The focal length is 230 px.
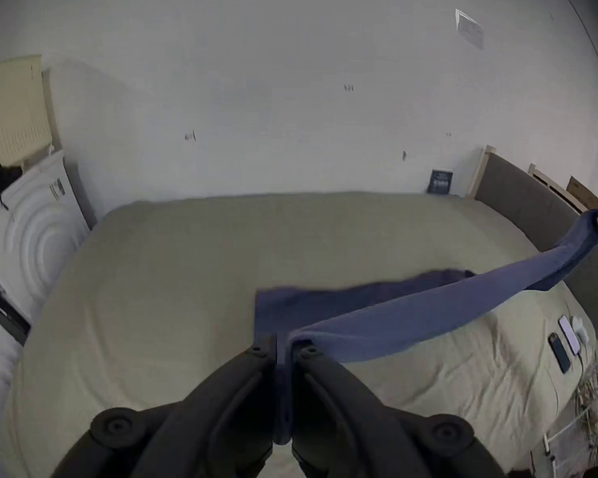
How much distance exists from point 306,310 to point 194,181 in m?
0.757

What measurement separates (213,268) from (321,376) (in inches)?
22.17

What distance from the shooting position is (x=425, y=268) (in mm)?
625

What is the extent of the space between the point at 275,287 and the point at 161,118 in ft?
2.616

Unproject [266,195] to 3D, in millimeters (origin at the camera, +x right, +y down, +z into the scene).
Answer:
(-139, -188, 972)

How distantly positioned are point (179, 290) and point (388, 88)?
107.8cm

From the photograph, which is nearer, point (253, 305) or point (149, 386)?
point (149, 386)

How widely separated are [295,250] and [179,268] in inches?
13.35

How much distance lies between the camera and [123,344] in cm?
36.3

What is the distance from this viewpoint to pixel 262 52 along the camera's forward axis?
0.651m

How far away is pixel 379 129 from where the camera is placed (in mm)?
913

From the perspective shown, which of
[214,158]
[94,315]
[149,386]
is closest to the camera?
[149,386]

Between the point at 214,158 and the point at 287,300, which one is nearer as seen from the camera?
the point at 287,300

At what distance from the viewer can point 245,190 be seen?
987mm

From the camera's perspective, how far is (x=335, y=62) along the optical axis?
0.710 metres

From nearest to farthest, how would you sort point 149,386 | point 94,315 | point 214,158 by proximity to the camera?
point 149,386
point 94,315
point 214,158

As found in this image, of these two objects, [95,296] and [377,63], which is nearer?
[95,296]

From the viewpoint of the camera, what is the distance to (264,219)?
2.636 ft

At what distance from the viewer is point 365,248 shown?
0.693 m

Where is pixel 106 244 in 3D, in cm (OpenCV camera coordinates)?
(-68.1, 1.8, 61.9)

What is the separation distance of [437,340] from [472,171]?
1209mm

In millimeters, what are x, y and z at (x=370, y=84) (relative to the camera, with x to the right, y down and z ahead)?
(304, -643, 779)

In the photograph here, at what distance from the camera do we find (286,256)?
0.641m
